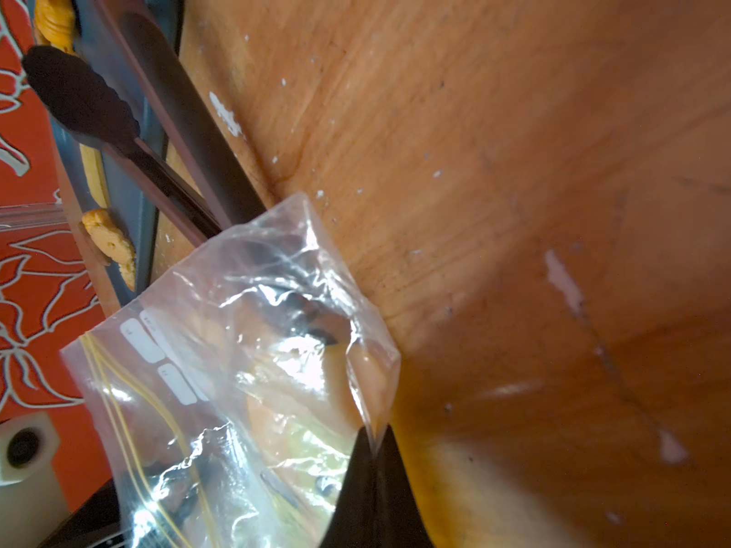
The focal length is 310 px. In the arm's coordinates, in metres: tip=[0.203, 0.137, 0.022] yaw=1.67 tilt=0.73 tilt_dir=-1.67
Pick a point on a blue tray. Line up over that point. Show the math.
Blue tray: at (135, 213)
Spot straight below the gripper: (403, 417)
Gap right in the picture ≈ -0.271 m
Gap up in the picture ≈ 0.034 m
Picture right, in the arm's axes = (cos(yaw), sin(yaw)) = (cos(1.67), sin(1.67)) = (-0.099, 0.995)
Picture up, in the arm's axes = (-sin(yaw), cos(yaw)) = (-0.995, -0.099)
Move = gap right * picture right + gap up * picture up = -0.271 * (-0.099, 0.995) + 0.034 * (-0.995, -0.099) = (-0.007, -0.273) m
Goal = tip + move = (0.203, 0.137) + (-0.007, -0.273) = (0.196, -0.136) m
Distance to move = sqrt((-0.007)^2 + (-0.273)^2) = 0.273 m
Lined up before the move (within 0.02 m)? 0.273 >= 0.02, so no
